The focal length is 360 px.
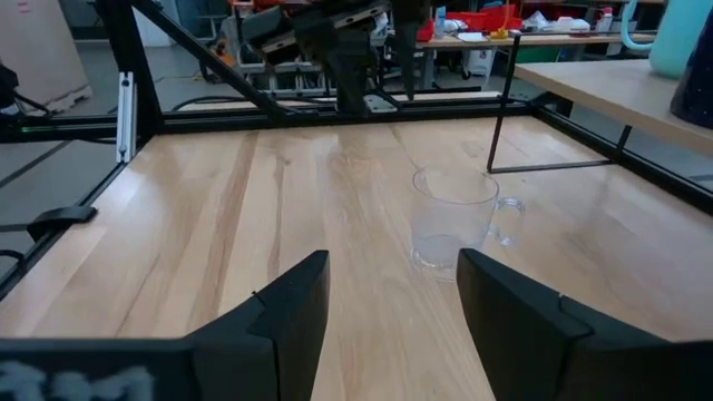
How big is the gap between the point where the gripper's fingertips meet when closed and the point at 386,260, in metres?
0.240

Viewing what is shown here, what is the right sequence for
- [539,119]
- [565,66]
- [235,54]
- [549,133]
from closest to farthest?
1. [565,66]
2. [549,133]
3. [539,119]
4. [235,54]

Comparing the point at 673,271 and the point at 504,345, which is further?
the point at 673,271

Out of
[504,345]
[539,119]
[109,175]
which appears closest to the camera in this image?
[504,345]

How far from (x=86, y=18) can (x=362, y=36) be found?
509.5 centimetres

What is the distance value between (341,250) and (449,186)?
12.2 centimetres

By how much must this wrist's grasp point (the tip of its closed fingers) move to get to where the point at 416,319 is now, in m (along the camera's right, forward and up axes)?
(0.036, 0.175, -0.074)

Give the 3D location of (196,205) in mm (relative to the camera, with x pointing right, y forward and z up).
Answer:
(-193, 430, -4)

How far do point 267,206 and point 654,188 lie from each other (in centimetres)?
49.5

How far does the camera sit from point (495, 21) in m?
2.345

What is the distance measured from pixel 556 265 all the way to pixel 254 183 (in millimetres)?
363

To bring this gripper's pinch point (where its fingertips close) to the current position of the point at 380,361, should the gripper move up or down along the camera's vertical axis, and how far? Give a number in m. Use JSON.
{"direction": "down", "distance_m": 0.094}

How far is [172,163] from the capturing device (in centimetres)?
53.1

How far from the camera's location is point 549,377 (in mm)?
62

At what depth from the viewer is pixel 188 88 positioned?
3.366m

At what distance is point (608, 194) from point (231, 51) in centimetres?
222.7

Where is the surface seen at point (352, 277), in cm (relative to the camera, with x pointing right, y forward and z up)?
(-0.5, 32.4, -6.8)

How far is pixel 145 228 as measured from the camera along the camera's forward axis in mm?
388

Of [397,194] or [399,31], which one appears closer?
[399,31]

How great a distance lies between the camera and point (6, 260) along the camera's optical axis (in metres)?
0.335

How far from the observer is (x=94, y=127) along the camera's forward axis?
0.613m

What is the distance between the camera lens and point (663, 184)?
46.1 cm

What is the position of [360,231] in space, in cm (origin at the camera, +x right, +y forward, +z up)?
(0.3, 38.6, -3.1)

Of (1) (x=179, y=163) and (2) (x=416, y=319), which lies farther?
(1) (x=179, y=163)

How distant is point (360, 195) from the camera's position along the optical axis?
452 millimetres

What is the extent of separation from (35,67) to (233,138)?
362.2 centimetres

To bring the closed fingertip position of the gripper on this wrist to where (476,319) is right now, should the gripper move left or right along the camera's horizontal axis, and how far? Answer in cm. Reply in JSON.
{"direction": "right", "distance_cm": 2.0}
